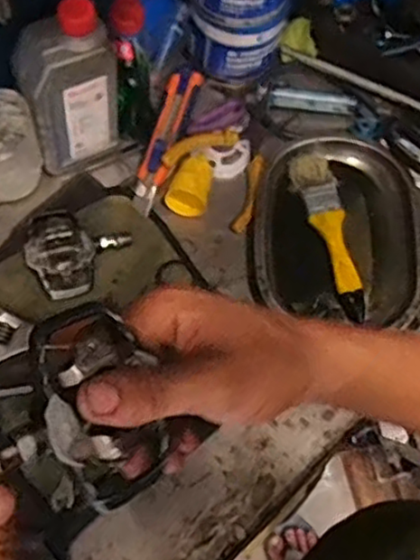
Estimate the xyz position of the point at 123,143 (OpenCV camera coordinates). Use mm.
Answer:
(-88, -139, 682)

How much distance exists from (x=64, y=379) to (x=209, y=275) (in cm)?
36.8

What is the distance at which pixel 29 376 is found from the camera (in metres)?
0.587

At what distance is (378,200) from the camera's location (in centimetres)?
66.7

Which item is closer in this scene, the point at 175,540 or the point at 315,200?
the point at 175,540

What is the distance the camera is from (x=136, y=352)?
1.012ft

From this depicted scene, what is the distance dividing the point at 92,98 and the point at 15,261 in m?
0.160

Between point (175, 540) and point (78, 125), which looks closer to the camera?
point (175, 540)

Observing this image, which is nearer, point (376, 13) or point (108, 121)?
point (108, 121)

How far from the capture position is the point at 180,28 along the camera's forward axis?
0.675 meters

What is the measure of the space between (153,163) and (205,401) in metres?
0.394

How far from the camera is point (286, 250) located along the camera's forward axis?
654 millimetres

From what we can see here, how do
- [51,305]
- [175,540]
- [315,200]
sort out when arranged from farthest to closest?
[315,200] > [51,305] > [175,540]

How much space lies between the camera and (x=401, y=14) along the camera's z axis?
0.704m

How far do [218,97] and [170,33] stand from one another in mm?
86

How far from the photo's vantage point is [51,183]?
2.182ft

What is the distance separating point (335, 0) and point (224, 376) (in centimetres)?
52.1

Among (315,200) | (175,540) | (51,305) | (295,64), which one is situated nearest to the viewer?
(175,540)

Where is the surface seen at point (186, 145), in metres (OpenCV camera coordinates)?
(-0.023, -0.133, 0.667)

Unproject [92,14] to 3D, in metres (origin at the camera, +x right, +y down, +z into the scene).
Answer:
(-0.093, -0.211, 0.525)

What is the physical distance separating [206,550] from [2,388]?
0.703ft

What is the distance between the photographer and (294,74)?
2.410 ft

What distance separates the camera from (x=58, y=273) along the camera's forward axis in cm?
60.1
